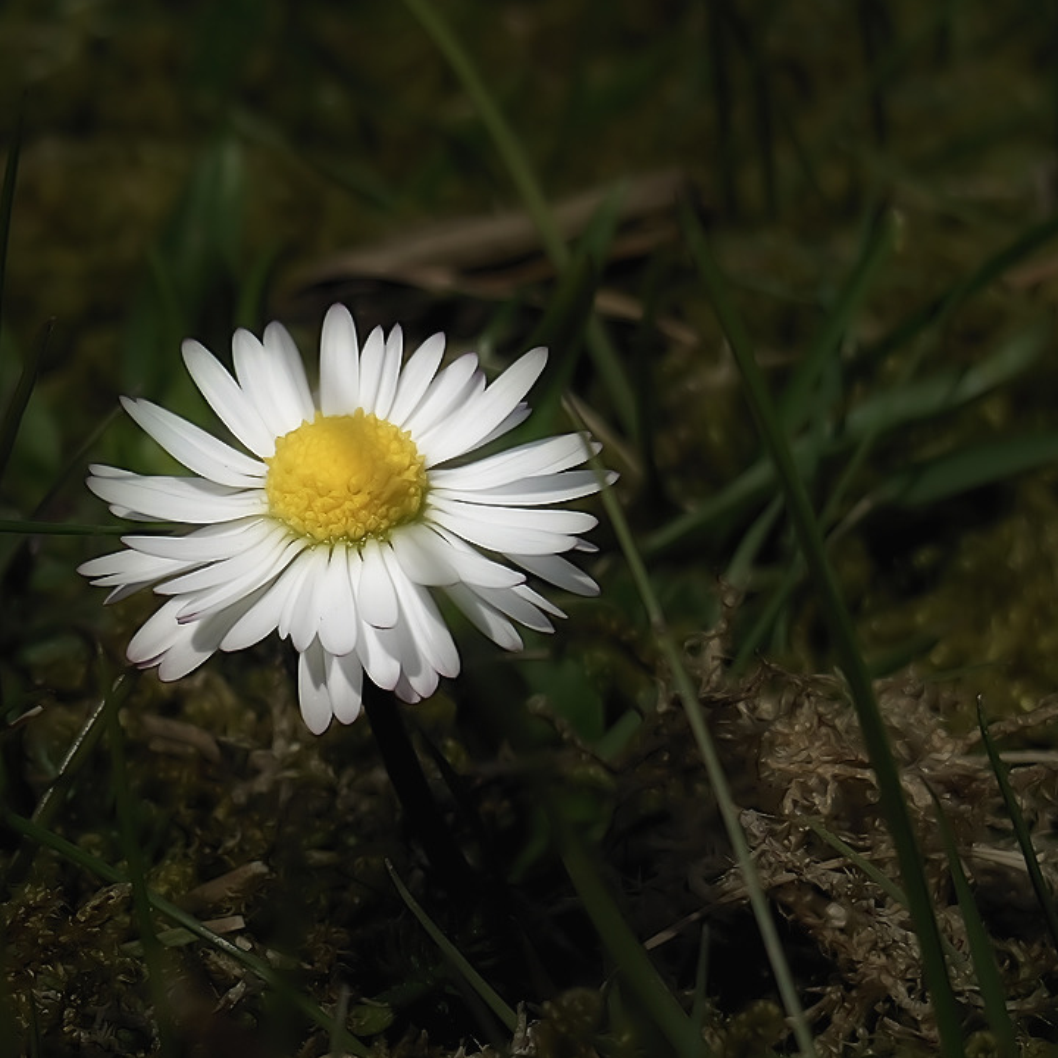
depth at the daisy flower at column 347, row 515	10.8 cm
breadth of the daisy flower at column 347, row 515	2.4 cm
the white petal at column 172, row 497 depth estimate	11.1 cm
